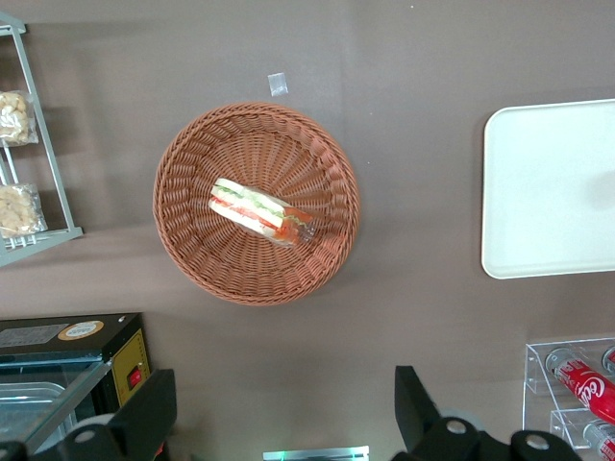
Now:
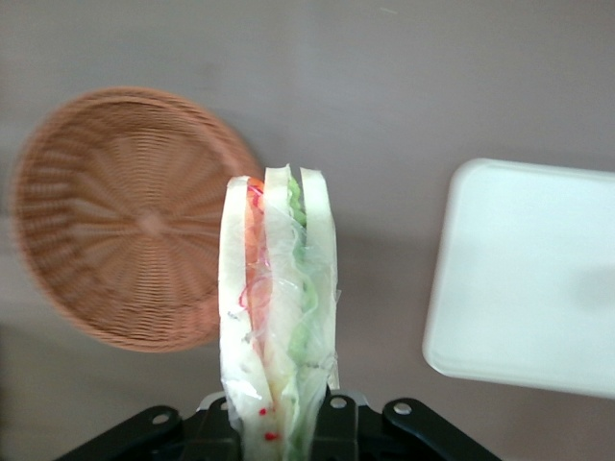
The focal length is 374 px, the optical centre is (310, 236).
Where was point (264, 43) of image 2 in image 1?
[320, 50]
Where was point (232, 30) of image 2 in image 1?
[293, 45]
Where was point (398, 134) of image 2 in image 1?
[433, 101]
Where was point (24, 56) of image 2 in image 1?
[136, 97]
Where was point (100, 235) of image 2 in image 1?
[216, 224]
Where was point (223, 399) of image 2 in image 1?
on the gripper
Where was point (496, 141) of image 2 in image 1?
[509, 91]
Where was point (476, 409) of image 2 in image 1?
[528, 302]
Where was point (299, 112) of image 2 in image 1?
[355, 99]
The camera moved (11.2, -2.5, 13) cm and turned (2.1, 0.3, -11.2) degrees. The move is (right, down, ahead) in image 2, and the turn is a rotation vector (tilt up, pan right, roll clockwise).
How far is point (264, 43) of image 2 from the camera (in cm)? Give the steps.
Same point in image 1: (320, 50)
Lens distortion: small
With the camera's turn undone = (320, 50) rotated by (-2.1, -0.3, 11.2) degrees = (352, 72)
Disparity in x = 352 - 264 = 88 px
Pixels from centre = 352 - 310 = 42 px
Depth = (focal length × move right - pixels from centre × move ahead) / disparity = (374 × 11.2 - 42 × 13) / 88 = (4188.8 - 546) / 88 = 3642.8 / 88 = 41.4 cm
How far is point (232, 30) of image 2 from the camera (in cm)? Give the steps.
Same point in image 1: (293, 45)
Lens distortion: small
With the camera's turn undone = (293, 45) rotated by (-2.1, -0.3, 11.2) degrees = (327, 62)
Disparity in x = 327 - 232 = 95 px
Pixels from centre = 327 - 310 = 17 px
Depth = (focal length × move right - pixels from centre × move ahead) / disparity = (374 × 11.2 - 17 × 13) / 95 = (4188.8 - 221) / 95 = 3967.8 / 95 = 41.8 cm
